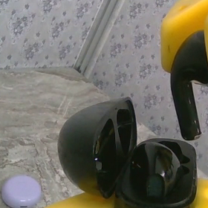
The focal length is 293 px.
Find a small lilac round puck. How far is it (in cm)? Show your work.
Pixel: (21, 192)
Opposite edges: (1, 192), (42, 192)
Size in the image = 42 − 1 = 41 px
Actual size ≈ 5.0 cm
Distance from the camera = focal length × actual size / size in the image = 293 × 5.0 / 41 = 35.7 cm
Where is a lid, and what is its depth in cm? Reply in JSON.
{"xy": [88, 143], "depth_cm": 6.9}
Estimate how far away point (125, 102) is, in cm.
9.8
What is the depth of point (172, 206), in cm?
6.6
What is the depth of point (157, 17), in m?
0.801
